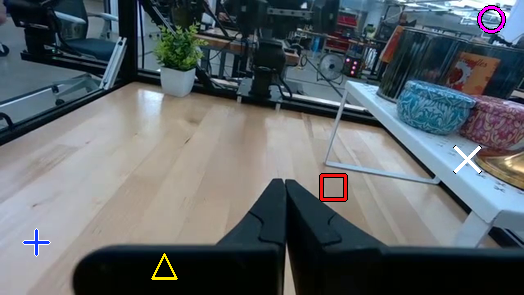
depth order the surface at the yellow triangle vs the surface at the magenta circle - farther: The surface at the magenta circle.
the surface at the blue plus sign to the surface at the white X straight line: 37.7 centimeters.
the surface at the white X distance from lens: 20.4 centimeters.
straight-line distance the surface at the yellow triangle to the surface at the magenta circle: 412.0 centimeters.
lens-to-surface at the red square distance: 42.3 centimeters.
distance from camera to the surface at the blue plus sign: 24.2 centimeters.
